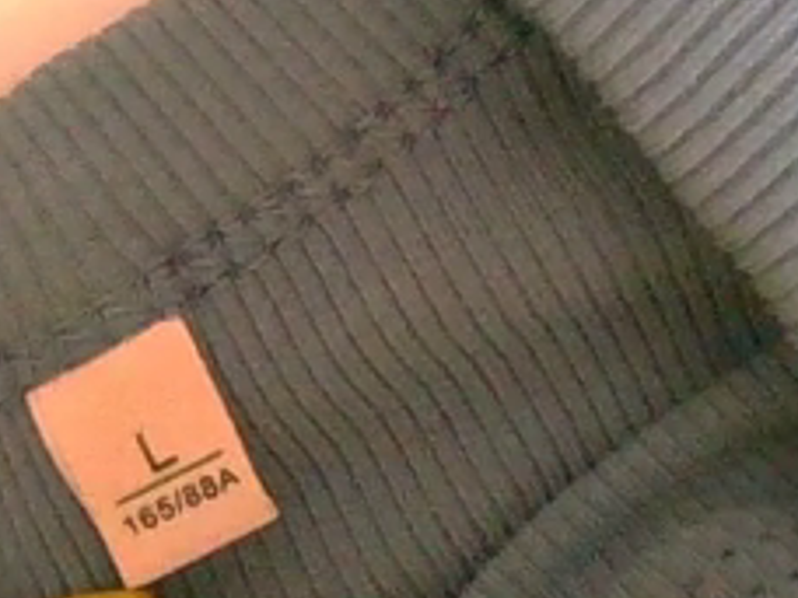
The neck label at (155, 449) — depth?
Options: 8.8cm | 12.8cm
8.8cm
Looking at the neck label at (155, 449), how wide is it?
1.1cm
